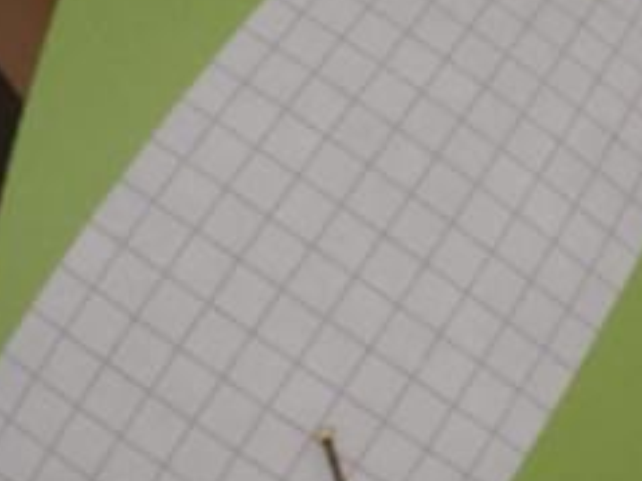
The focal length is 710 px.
The range from the camera to the bolt at [331, 455] is 284 mm.
The distance between the lens and point [205, 63] is 318 mm.
As the crow flies, the bolt at [331, 455] to point [342, 450] is 9 mm.
The z-distance from the camera to point [47, 291] is 290 mm.
The z-distance from the camera to point [543, 71] is 336 mm.
